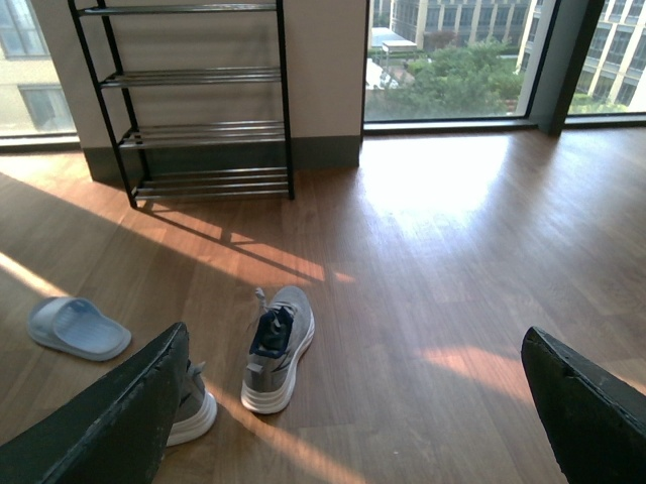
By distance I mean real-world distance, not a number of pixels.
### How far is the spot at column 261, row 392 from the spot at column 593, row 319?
Roughly 26.6 inches in a straight line.

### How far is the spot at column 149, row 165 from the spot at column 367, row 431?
Roughly 45.0 inches in a straight line.

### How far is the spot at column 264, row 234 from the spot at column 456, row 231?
Roughly 20.5 inches in a straight line.

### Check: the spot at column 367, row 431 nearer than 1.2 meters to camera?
yep

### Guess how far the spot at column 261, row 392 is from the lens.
The depth is 24.3 inches.

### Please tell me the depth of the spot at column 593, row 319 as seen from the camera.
Approximately 31.9 inches.

